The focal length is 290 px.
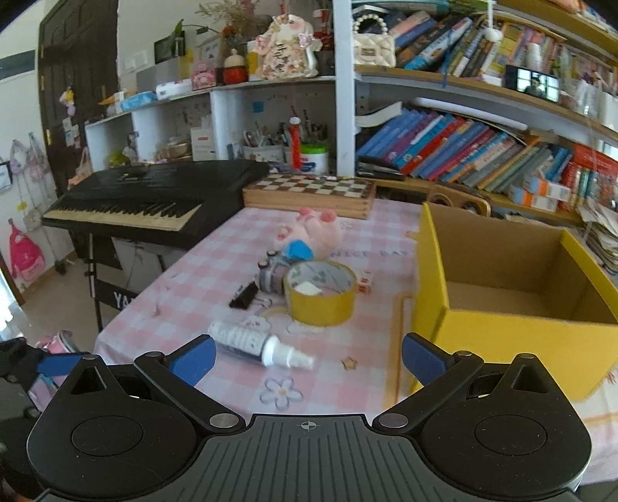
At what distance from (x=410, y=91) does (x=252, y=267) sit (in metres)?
0.718

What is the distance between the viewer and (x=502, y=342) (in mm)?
183

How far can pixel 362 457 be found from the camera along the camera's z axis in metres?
0.043

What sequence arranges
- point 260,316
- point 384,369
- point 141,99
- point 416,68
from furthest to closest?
point 141,99
point 416,68
point 260,316
point 384,369

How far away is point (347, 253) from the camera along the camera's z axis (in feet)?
1.570

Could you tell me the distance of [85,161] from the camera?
51.60 inches

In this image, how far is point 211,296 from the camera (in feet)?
1.269

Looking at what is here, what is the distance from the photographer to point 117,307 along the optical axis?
1028 mm

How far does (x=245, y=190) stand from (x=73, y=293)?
5.958 feet

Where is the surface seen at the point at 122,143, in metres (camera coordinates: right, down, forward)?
(-0.966, -0.637, 1.149)

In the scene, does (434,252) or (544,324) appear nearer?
(544,324)

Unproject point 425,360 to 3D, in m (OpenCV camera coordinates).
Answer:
(0.047, 0.038, 0.107)

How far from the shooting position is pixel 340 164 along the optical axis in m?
0.687

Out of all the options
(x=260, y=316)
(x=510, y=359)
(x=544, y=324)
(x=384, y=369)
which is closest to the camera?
(x=544, y=324)

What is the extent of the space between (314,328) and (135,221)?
541mm

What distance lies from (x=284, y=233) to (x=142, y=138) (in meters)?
0.920

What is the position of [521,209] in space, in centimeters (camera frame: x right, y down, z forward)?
(55.3, -15.1, 59.9)

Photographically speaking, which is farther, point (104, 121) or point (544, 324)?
point (104, 121)

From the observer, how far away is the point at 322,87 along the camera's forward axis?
84.2 centimetres

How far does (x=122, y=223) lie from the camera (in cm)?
61.0

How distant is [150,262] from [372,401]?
4.097 ft

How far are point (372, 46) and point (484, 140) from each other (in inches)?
14.71
